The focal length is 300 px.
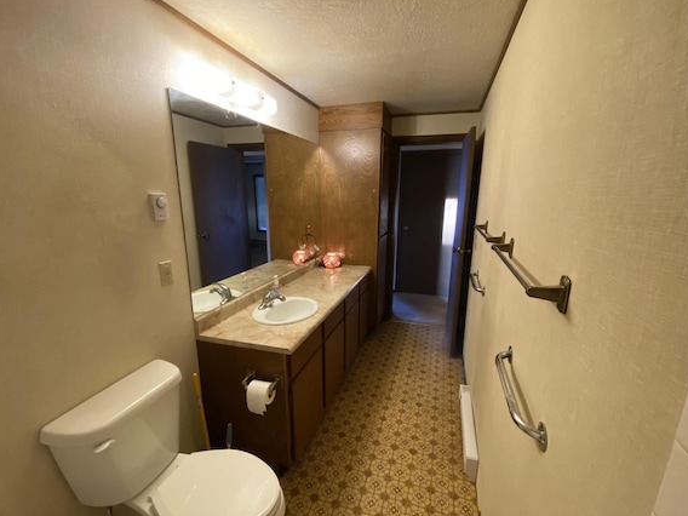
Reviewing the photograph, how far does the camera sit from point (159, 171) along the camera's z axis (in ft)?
4.22

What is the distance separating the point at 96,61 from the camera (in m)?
1.04

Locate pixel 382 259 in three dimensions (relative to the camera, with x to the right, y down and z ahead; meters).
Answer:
(0.40, 0.02, 3.21)

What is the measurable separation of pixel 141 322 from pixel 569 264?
4.78 feet

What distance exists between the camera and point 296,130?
2442 mm

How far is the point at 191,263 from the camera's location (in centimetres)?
152

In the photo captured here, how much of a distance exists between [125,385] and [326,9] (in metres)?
1.72

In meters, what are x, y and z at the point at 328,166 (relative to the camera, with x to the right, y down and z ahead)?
(-0.14, -0.84, 2.85)

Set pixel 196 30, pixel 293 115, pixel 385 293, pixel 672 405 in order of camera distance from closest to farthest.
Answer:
pixel 672 405, pixel 196 30, pixel 293 115, pixel 385 293

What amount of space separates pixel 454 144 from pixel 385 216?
1.53 m

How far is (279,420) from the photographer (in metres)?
1.52

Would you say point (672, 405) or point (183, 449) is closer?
point (672, 405)

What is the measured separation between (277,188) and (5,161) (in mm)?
1815

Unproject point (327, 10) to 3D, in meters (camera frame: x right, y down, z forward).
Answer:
(-0.07, -1.06, 1.34)

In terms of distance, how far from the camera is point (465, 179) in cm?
250

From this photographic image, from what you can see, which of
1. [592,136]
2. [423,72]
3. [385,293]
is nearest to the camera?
[592,136]

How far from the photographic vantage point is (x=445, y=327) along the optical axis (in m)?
3.45

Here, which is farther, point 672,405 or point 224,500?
point 224,500

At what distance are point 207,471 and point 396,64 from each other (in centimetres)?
229

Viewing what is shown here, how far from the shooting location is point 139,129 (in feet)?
3.92

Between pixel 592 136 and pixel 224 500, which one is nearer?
pixel 592 136

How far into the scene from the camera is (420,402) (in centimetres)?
222

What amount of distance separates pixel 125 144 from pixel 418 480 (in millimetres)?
2077
